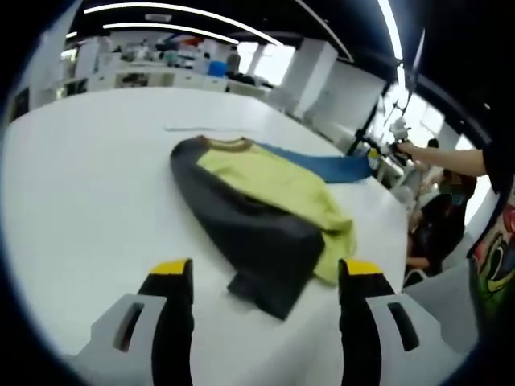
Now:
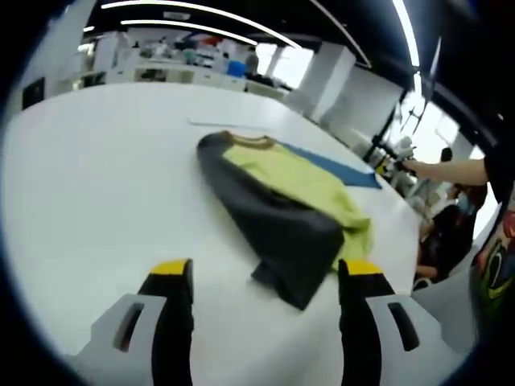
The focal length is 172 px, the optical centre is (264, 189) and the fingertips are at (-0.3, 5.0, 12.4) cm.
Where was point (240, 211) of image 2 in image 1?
[213, 221]
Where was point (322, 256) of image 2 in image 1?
[301, 262]
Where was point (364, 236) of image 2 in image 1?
[347, 238]
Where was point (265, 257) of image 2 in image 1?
[241, 269]
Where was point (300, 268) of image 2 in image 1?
[278, 278]
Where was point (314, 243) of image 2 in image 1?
[291, 251]
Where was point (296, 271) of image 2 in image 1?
[274, 282]
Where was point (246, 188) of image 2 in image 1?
[219, 196]
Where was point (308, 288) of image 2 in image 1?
[288, 297]
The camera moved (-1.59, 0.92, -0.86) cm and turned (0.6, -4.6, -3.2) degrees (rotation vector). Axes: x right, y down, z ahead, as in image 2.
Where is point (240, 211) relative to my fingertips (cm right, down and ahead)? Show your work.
In image 1: (213, 221)
Lens distortion: too large to triangulate
Depth ≈ 17.9 cm
Right of the camera = (x − centre x) × depth ÷ focal length = (240 − 264) × 17.9 ÷ 172 = -2.5 cm
Down from the camera = (y − centre y) × depth ÷ focal length = (211 − 189) × 17.9 ÷ 172 = 2.3 cm
Offset = (right, down, depth) − fingertips = (-2.5, 2.3, 17.9) − (-0.3, 5.0, 12.4) = (-2.2, -2.7, 5.5) cm
Would the fingertips close on that exact spot? no
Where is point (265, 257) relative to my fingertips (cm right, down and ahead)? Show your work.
In image 1: (241, 269)
Lens distortion: too large to triangulate
Depth ≈ 16.5 cm
Right of the camera ≈ 0.2 cm
Down from the camera ≈ 7.0 cm
Offset = (right, down, depth) − fingertips = (0.2, 7.0, 16.5) − (-0.3, 5.0, 12.4) = (0.5, 2.0, 4.1) cm
Would the fingertips close on that exact spot? no
